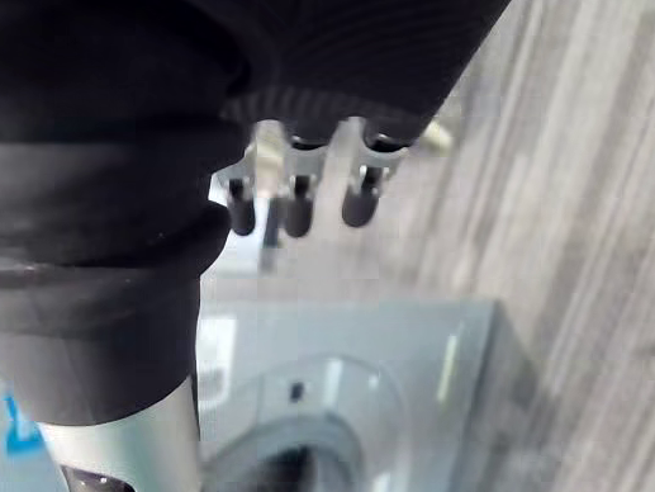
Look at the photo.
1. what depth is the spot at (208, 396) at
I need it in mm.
311 millimeters
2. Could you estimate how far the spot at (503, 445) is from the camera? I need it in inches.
26.4 inches
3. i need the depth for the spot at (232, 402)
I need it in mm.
332 millimeters
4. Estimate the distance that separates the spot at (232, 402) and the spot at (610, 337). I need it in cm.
55.0 centimeters
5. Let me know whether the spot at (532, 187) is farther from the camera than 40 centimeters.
yes
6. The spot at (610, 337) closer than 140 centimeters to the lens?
yes
